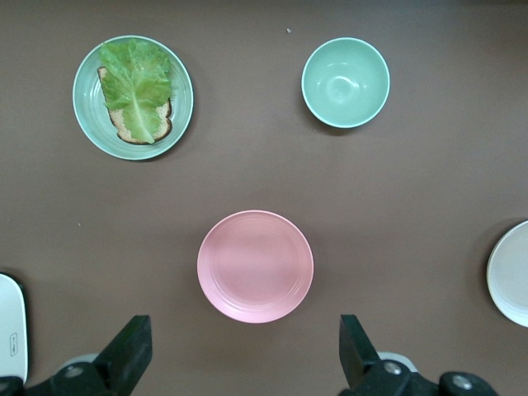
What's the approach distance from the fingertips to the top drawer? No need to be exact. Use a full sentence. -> This image doesn't seem to have a top drawer in it.
